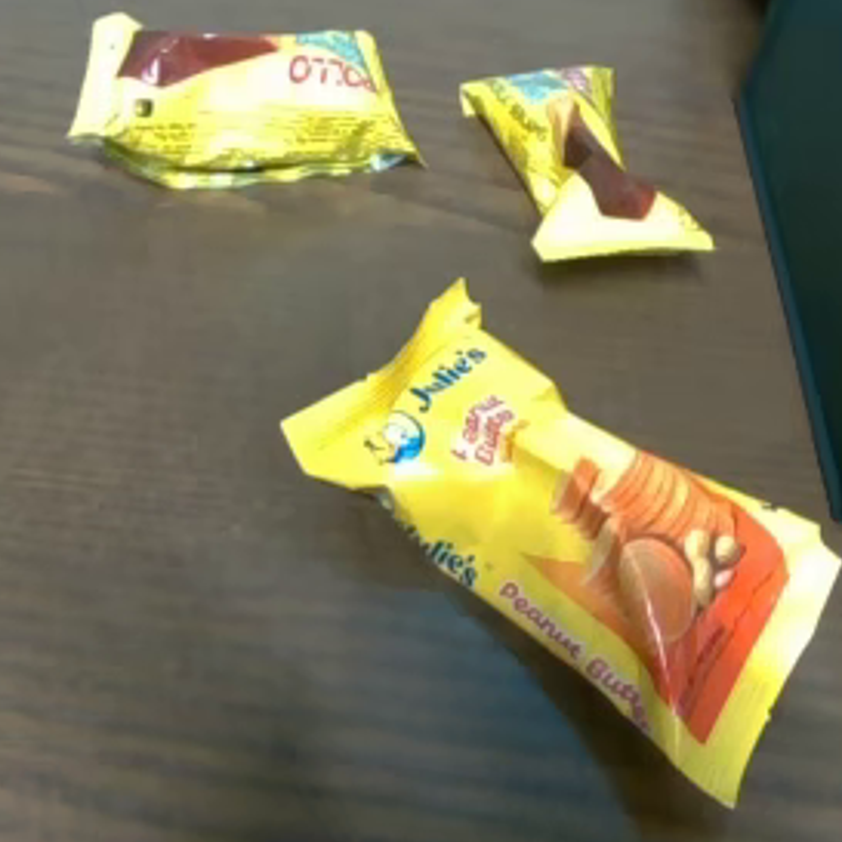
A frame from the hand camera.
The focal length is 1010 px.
The physical width of the yellow Apollo cake packet at <214, 106> comes out to 46mm.
